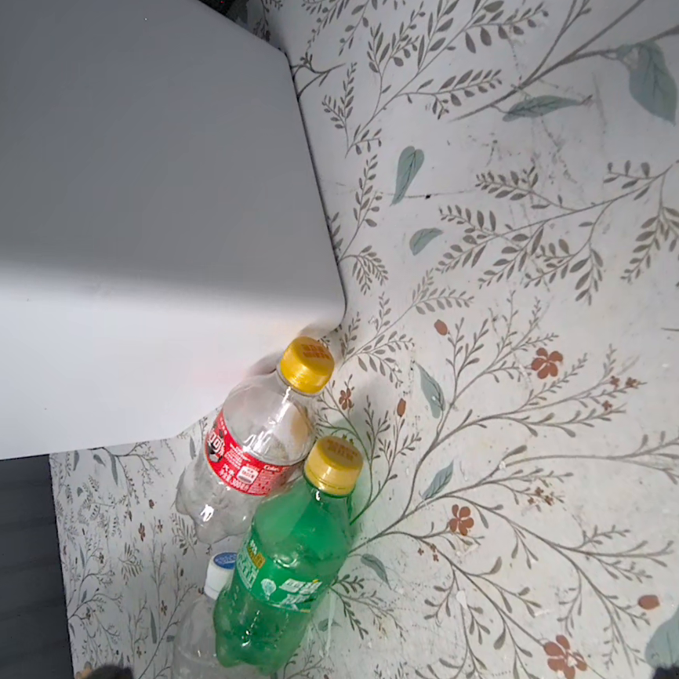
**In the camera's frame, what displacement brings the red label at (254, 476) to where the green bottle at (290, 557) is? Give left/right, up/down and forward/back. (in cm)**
right by 2.9, down by 3.8, back by 3.3

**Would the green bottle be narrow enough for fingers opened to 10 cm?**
Yep

